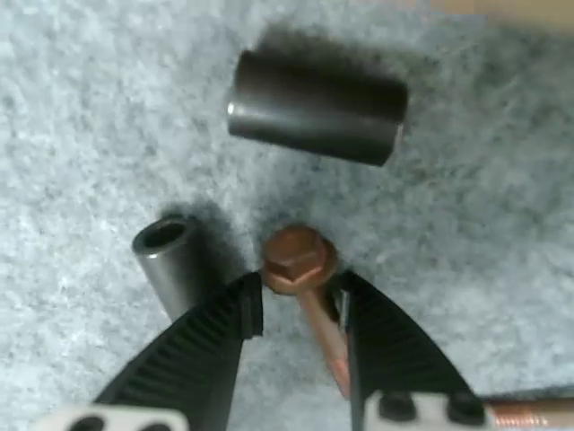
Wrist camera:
sensor-to-bolt at (296, 262) distance: 101 millimetres
true distance the surface at (200, 331) to the bolt at (296, 262): 29 millimetres
nearer item, the surface at (252, 77) vs the surface at (64, 346): The surface at (252, 77)
the surface at (150, 242) range from camera: 105 millimetres
the surface at (200, 331) depth from viewpoint: 100 millimetres
the surface at (315, 276) distance from viewpoint: 102 millimetres
the surface at (475, 216) depth estimate: 106 millimetres
